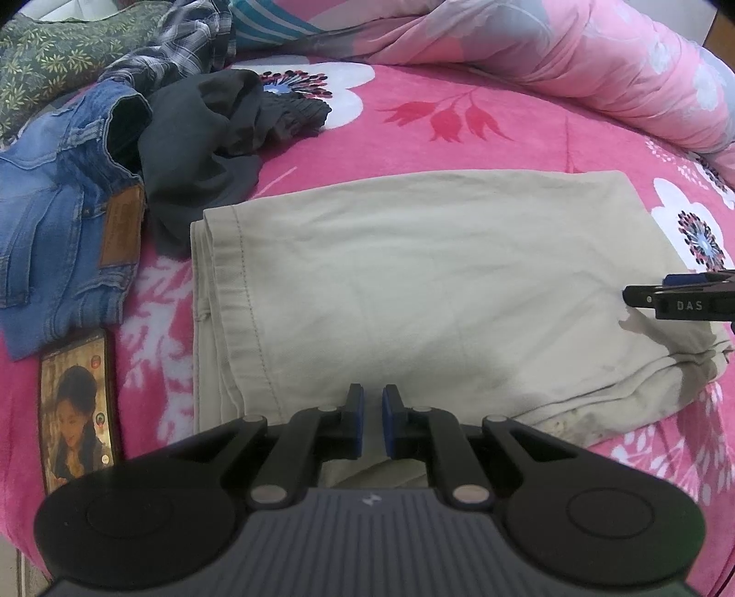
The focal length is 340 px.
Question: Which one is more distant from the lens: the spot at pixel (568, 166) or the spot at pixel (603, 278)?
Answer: the spot at pixel (568, 166)

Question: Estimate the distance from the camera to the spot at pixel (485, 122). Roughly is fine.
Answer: 12 inches

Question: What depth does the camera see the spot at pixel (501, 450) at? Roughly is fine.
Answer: 3 inches

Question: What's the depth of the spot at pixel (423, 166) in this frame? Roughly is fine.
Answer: 10 inches

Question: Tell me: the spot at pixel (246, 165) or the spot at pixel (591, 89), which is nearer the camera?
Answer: the spot at pixel (246, 165)

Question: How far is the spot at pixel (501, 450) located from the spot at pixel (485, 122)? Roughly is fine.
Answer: 14 inches

